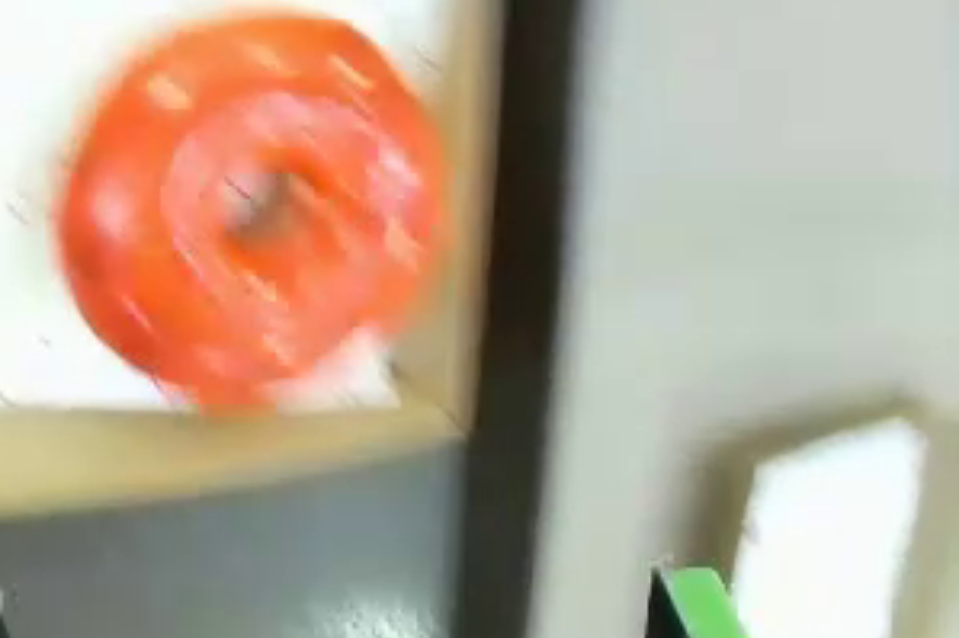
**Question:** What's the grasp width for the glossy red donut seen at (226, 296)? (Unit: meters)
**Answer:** about 0.090 meters

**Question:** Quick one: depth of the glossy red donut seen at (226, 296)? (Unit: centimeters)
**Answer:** about 26.0 centimeters

